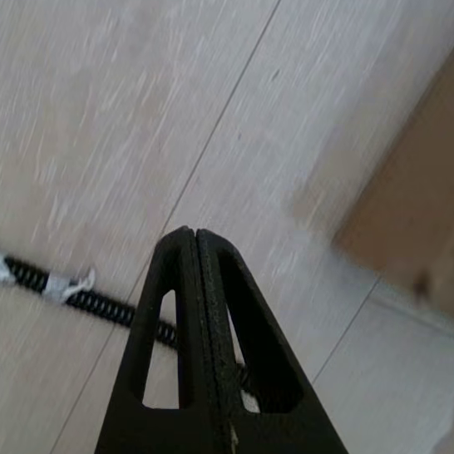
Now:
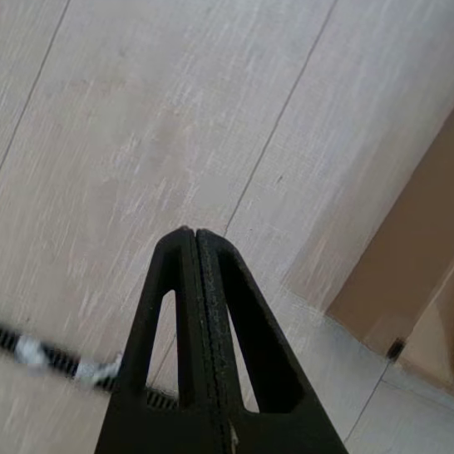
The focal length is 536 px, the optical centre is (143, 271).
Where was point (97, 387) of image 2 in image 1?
[68, 303]
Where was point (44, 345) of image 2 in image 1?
[9, 259]
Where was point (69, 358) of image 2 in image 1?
[37, 274]
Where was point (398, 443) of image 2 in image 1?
[379, 362]
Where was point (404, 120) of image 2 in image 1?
[419, 10]
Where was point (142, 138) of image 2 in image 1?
[120, 20]
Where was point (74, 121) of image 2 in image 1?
out of view
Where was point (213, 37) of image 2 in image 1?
out of view
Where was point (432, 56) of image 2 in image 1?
out of view
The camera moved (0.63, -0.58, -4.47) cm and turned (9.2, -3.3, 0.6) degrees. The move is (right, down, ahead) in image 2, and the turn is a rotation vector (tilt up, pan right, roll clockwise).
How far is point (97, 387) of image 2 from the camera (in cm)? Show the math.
Same point in image 1: (68, 303)
Lens distortion: small
Without the rotation = (68, 303) rotated by (-9.2, 3.3, -0.6) degrees = (99, 391)
Shift in y = 391 - 387 = 4 px, too small to triangulate
Estimated depth: about 50.9 cm
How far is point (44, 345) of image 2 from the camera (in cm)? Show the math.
Same point in image 1: (9, 259)
Lens distortion: small
Without the rotation = (9, 259) rotated by (-9.2, 3.3, -0.6) degrees = (41, 346)
Shift in x = 41 - 44 = -3 px, too small to triangulate
Estimated depth: about 50.2 cm
